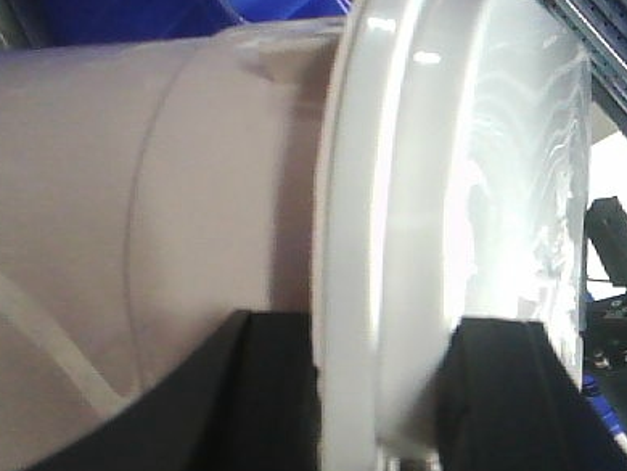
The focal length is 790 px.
Camera-to-pinkish-white lidded plastic bin at (113, 253) range?
Looks like 14.4 cm.
How much further away from here is the point at (105, 285) than the point at (295, 351)?
Just about 4.0 cm.
What's the as-the-crow-flies distance from the point at (118, 323) to the point at (190, 327)?
I'd say 1.7 cm.
the point at (190, 327) further than 7.5 cm from cam
(yes/no)
yes
For this photo, is the point at (449, 301) or the point at (118, 323) closer to the camera?
It looks like the point at (449, 301) is nearer.
